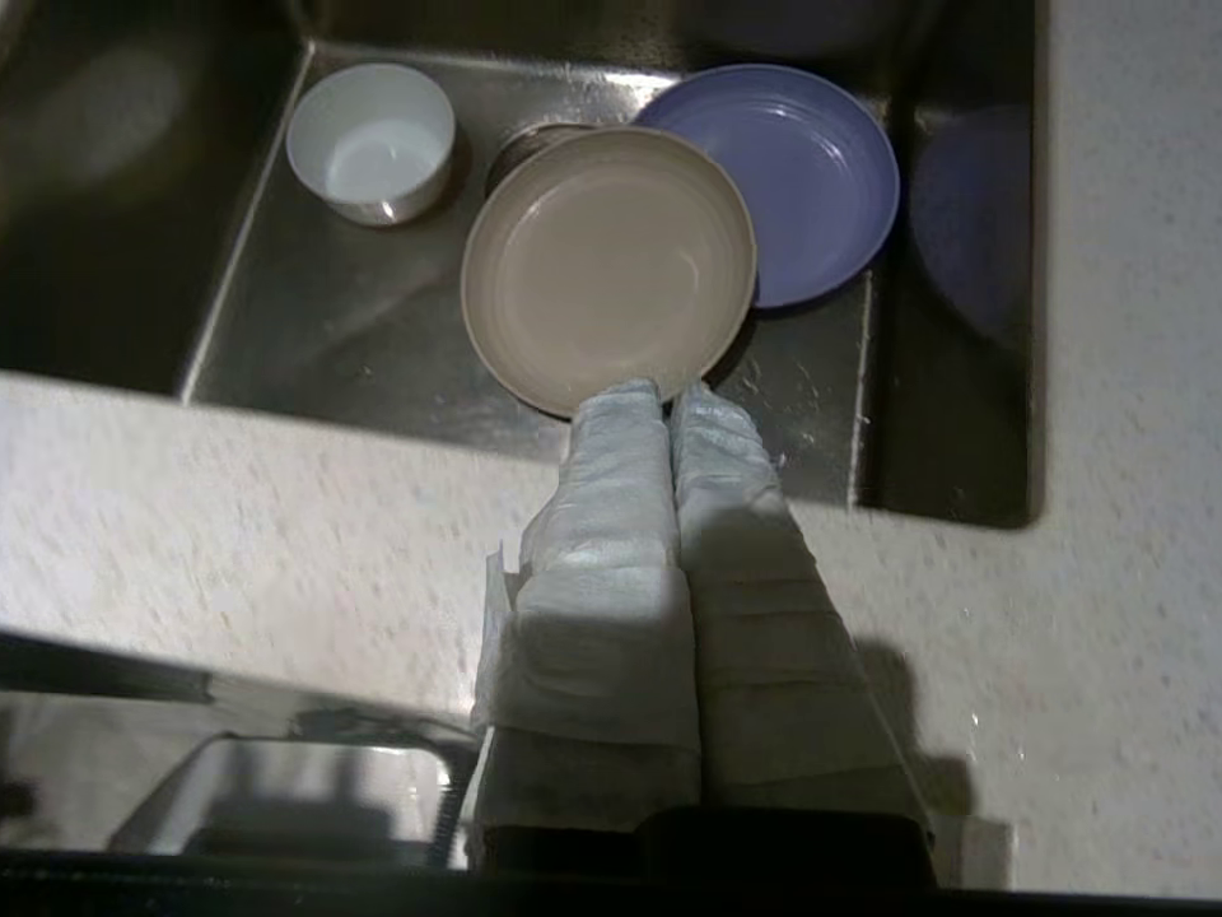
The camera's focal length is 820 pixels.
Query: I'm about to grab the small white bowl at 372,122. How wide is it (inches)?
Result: 4.5 inches
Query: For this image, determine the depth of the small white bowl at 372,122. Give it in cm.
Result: 57.2 centimetres
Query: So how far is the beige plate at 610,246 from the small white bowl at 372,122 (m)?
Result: 0.196 metres
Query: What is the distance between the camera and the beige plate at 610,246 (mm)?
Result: 534 millimetres
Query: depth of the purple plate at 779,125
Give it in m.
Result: 0.571 metres
